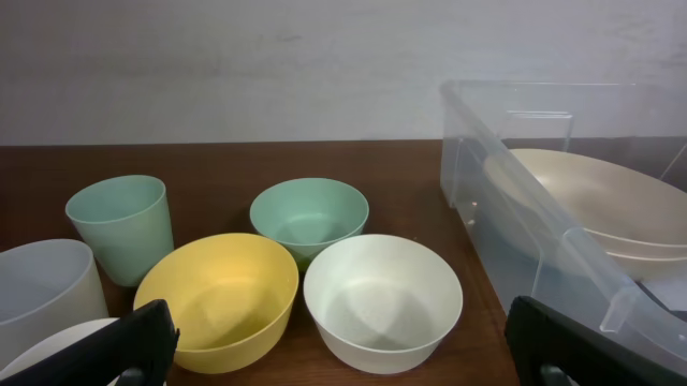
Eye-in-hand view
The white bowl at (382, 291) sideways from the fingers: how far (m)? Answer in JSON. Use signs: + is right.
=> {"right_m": 0.035}
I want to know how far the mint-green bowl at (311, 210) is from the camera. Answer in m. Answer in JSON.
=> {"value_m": 0.416}
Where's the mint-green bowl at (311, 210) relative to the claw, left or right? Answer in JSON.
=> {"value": "left"}
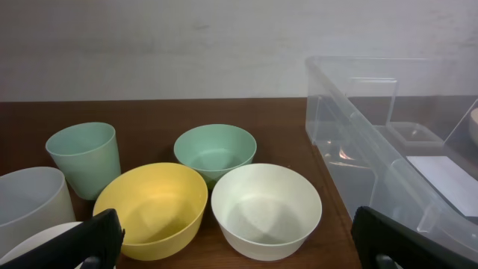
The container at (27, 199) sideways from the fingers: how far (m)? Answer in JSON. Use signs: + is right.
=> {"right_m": -0.238}
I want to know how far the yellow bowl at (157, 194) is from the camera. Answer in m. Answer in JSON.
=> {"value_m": 0.322}
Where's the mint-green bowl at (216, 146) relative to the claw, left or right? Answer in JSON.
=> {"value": "left"}
